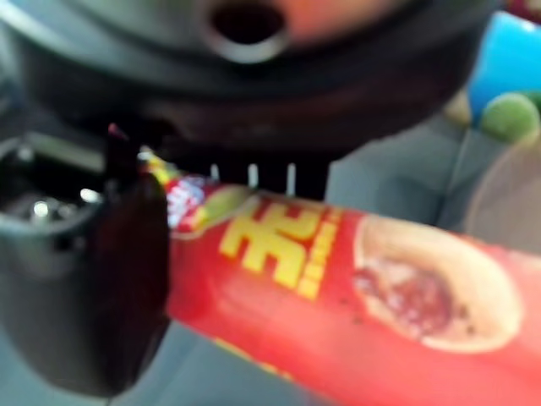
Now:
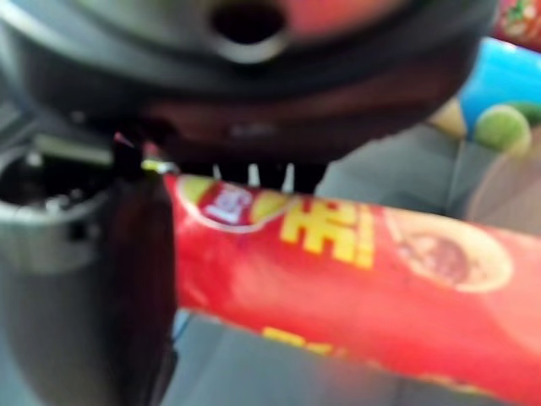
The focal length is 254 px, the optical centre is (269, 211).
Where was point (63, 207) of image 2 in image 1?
moved
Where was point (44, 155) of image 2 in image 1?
moved
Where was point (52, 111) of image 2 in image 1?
on the gripper
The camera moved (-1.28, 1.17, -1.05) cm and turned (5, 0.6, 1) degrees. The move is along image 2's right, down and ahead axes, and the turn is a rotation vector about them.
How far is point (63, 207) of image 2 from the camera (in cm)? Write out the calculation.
In image 1: it moved, so can't triangulate
Depth: about 5.1 cm
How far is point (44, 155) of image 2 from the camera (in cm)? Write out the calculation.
In image 1: it moved, so can't triangulate
Depth: about 5.3 cm
